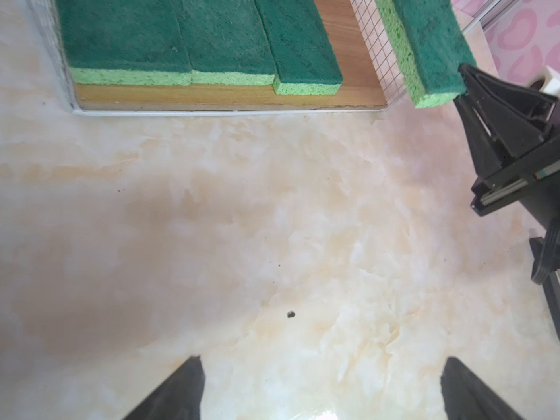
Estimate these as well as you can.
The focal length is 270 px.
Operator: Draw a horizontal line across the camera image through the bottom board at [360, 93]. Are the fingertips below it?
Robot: yes
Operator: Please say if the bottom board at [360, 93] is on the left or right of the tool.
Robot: right
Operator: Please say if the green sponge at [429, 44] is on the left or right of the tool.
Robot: right
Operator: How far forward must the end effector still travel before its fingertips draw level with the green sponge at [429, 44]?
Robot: 17.6 centimetres
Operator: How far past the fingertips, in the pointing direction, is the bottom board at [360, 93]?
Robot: 27.0 centimetres
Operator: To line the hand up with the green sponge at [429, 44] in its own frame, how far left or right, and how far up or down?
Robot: 8.7 centimetres right and 10.9 centimetres up
